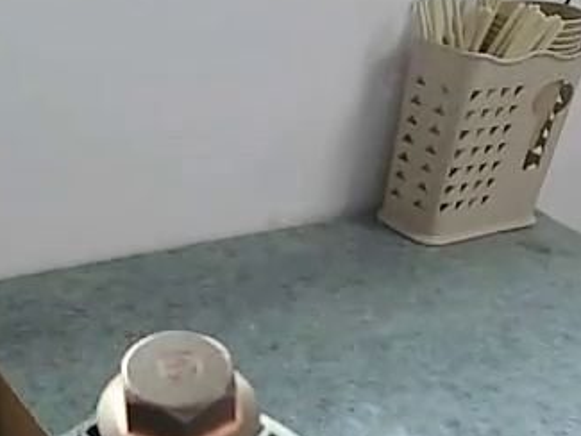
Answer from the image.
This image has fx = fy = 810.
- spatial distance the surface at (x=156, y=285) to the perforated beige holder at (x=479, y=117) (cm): 29.8
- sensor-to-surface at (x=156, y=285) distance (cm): 56.2
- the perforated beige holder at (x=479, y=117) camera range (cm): 68.3
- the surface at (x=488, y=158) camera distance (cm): 71.4
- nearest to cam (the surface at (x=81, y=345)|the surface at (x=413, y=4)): surface at (x=81, y=345)
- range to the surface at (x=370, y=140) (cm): 70.9
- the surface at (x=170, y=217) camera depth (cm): 60.4
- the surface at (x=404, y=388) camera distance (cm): 49.8
